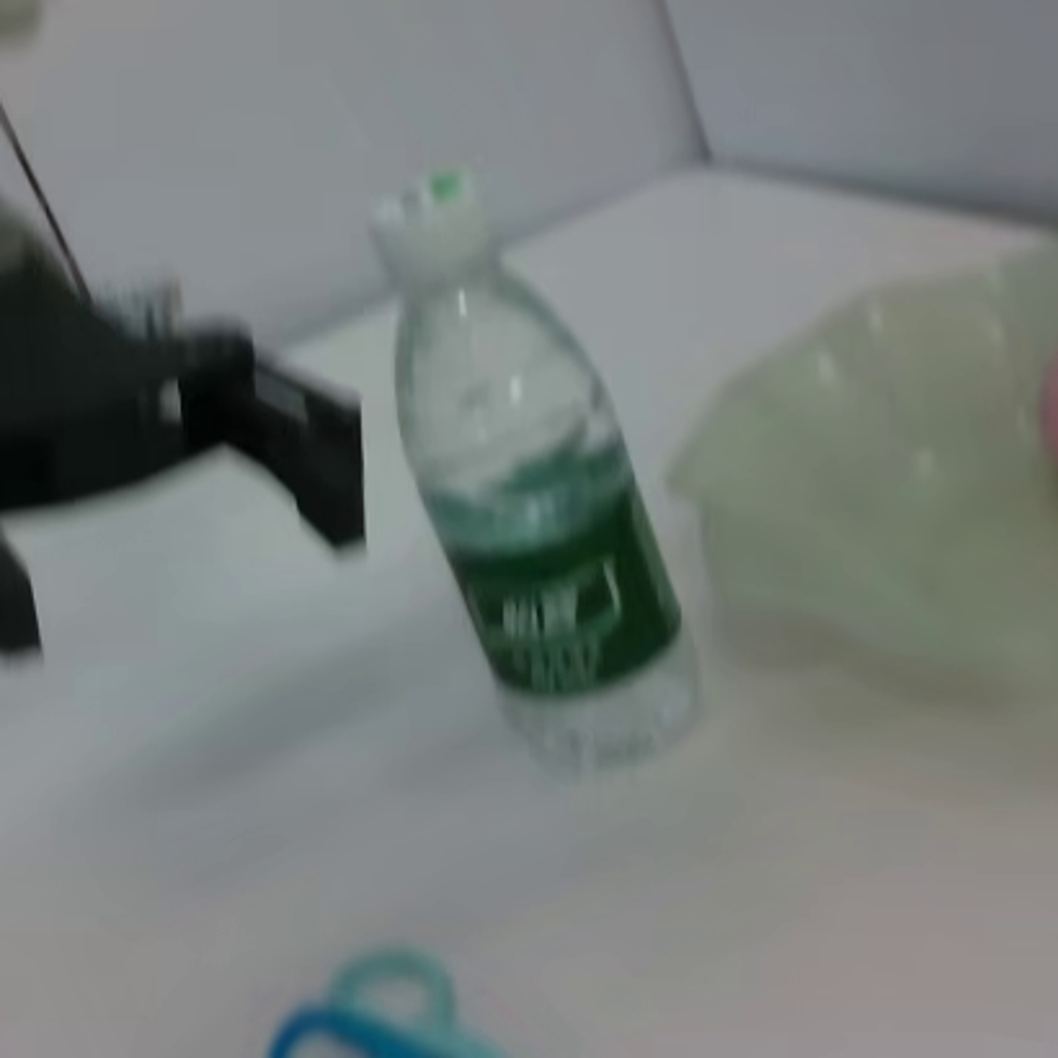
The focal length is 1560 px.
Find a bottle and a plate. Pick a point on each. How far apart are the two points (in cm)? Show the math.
Bottle: pixel (543, 519), depth ≈ 42.1 cm
Plate: pixel (917, 519), depth ≈ 50.6 cm
Gap across the image ≈ 13.1 cm
Depth gap = 50.6 − 42.1 = 8.5 cm
Straight-line distance = √(gap across the image² + depth gap²) = √(13.1² + 8.5²) = 15.6 cm
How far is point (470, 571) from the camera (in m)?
0.44
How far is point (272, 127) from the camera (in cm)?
86.6
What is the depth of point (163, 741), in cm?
55.9
